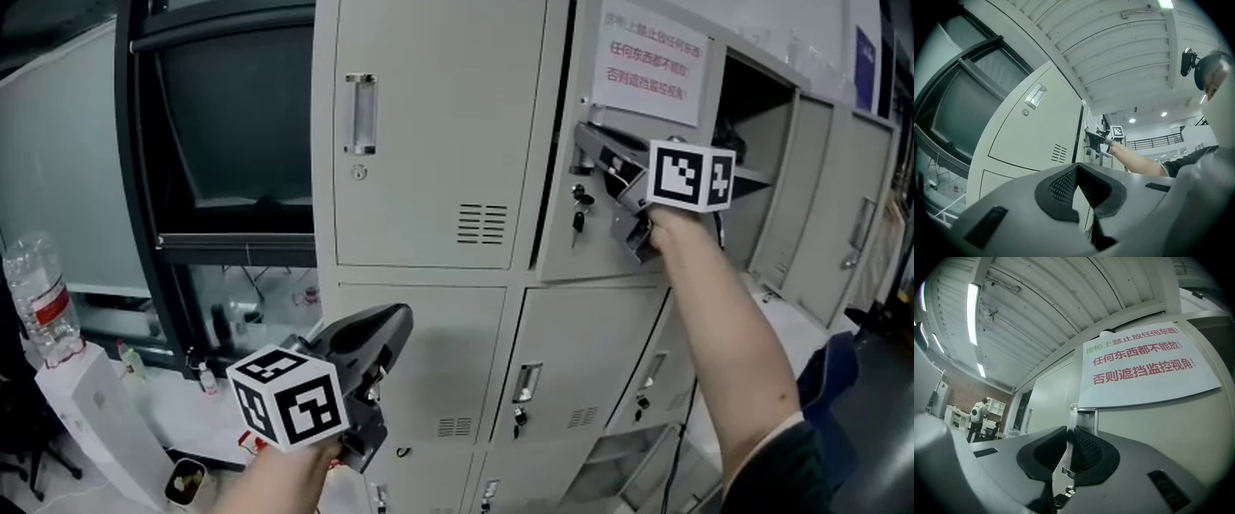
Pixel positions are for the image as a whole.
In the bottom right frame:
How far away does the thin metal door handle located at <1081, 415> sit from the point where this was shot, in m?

0.112m

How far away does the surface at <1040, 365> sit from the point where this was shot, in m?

1.839m

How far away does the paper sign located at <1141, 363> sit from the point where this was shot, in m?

0.110m

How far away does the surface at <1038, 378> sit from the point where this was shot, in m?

0.400m

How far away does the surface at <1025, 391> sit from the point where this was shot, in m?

3.039m

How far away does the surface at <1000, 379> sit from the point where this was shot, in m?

2.910m

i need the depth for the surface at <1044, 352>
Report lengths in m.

1.546m

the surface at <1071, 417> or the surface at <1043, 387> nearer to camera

the surface at <1071, 417>

